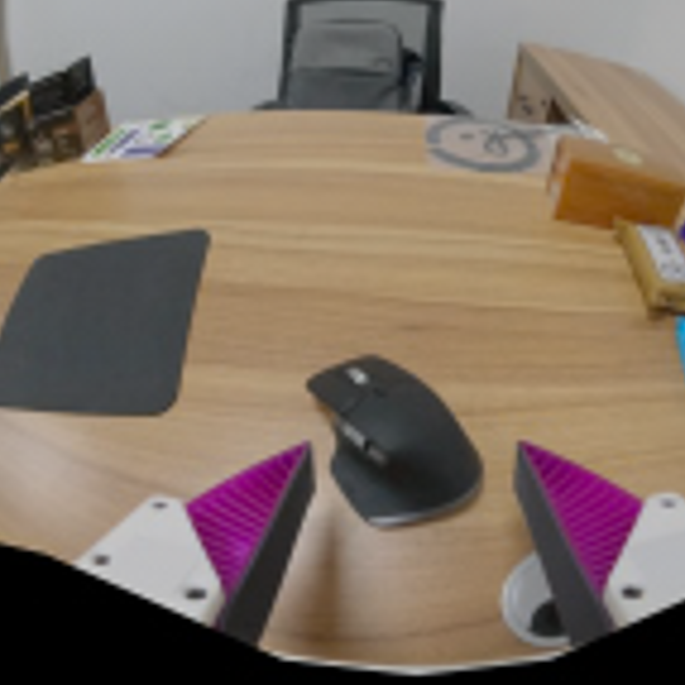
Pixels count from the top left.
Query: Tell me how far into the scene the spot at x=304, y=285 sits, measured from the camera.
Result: 35.3 cm.
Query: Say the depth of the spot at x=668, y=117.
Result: 64.3 cm.
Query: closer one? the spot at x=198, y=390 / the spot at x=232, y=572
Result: The spot at x=232, y=572.
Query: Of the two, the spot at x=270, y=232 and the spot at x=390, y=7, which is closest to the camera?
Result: The spot at x=270, y=232.
